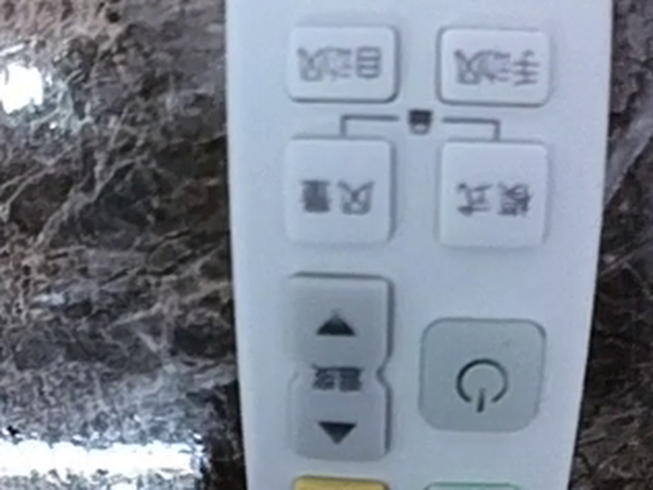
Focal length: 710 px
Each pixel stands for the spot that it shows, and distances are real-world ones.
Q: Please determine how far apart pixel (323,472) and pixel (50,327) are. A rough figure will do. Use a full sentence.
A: The actual distance between pixel (323,472) and pixel (50,327) is close to 5 cm.
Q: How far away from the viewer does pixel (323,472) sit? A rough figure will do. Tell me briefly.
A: The camera is separated from pixel (323,472) by 8 cm.
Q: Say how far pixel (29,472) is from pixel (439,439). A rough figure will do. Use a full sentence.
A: In the real scene, pixel (29,472) and pixel (439,439) are separated by 7 cm, point to point.
